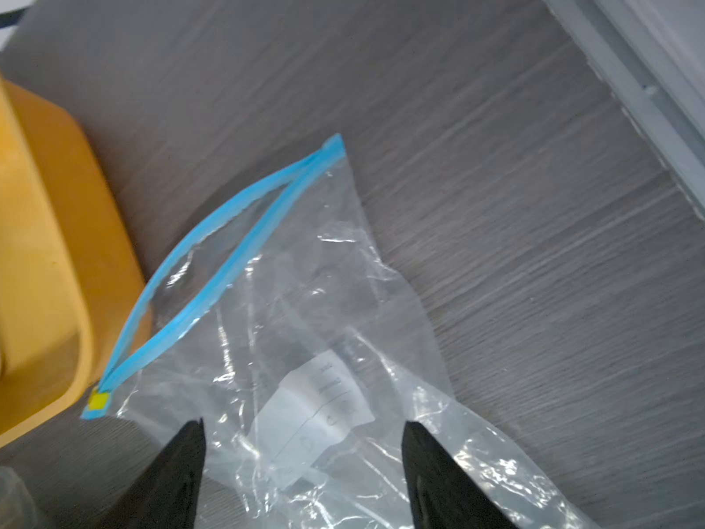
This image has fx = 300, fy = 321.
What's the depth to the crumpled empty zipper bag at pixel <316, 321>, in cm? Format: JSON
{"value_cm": 20.3}
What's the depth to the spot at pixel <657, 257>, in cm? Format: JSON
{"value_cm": 17.5}
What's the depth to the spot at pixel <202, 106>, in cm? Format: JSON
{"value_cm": 21.4}
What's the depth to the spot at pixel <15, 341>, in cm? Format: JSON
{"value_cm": 25.4}
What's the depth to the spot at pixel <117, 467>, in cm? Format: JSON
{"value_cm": 24.8}
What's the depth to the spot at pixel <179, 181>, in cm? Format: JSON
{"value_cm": 21.9}
